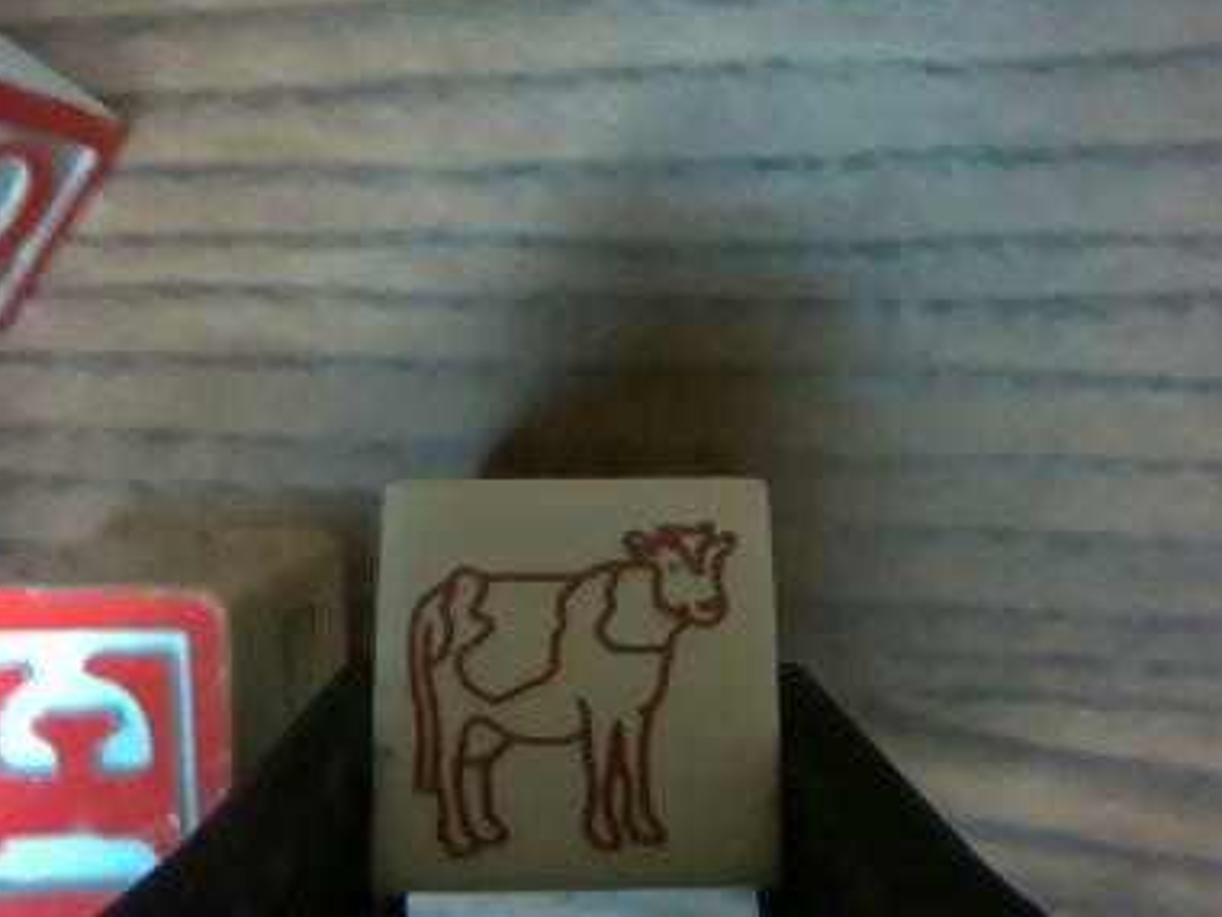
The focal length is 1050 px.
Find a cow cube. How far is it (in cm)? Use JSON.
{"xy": [577, 722], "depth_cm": 7.6}
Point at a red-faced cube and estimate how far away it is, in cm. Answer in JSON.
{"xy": [98, 693], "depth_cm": 8.9}
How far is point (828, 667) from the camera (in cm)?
11.4
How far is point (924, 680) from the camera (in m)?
0.113
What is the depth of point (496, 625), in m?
0.078
